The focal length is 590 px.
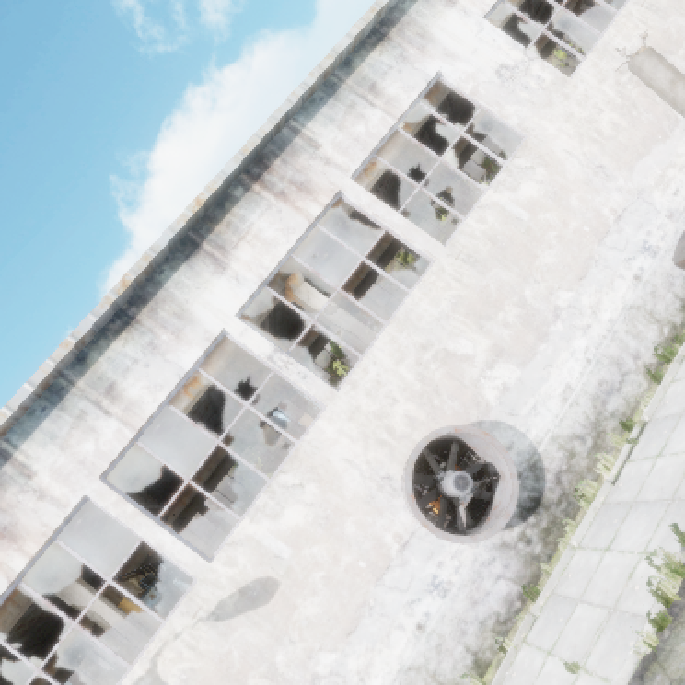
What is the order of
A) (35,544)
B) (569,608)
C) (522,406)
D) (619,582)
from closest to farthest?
(619,582), (569,608), (35,544), (522,406)

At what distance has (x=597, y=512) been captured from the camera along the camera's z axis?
11116 millimetres

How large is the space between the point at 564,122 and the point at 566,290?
430 cm

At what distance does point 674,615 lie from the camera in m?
7.49

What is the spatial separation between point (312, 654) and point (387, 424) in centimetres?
454

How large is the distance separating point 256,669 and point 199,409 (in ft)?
50.6

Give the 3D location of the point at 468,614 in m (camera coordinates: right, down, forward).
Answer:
(2.41, 5.21, 10.95)

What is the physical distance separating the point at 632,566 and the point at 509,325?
5501mm

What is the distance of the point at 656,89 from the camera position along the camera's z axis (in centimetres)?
919

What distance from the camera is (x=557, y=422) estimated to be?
40.4ft

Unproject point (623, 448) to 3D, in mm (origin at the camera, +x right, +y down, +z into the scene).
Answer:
(5577, 2131, 11643)

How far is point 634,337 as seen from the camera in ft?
43.0

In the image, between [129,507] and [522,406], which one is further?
[522,406]

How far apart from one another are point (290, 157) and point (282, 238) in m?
1.96

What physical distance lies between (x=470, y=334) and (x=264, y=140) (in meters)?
6.09

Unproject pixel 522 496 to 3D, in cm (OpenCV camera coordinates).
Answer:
(363, 313, 1176)

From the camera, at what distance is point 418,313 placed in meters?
12.6

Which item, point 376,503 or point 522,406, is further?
point 522,406

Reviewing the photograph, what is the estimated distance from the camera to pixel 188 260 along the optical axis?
12338mm

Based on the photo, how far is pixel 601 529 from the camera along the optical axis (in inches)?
417

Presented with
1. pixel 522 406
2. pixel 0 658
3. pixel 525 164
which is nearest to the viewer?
pixel 522 406

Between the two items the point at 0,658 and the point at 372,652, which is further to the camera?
the point at 0,658

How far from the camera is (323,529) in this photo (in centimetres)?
1108
